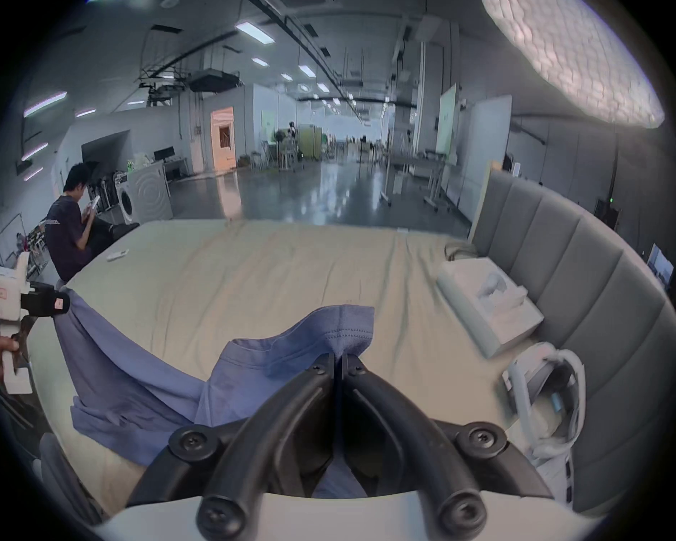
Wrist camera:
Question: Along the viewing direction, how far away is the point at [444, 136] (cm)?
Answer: approximately 291.8 centimetres

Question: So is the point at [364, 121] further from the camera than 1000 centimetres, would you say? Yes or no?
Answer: no

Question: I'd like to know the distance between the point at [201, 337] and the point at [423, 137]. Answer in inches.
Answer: approximately 237.5 inches

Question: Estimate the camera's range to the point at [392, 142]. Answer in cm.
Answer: approximately 571.4 centimetres

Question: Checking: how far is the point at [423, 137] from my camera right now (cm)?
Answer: approximately 439.1 centimetres

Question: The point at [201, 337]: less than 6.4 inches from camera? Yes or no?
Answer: no

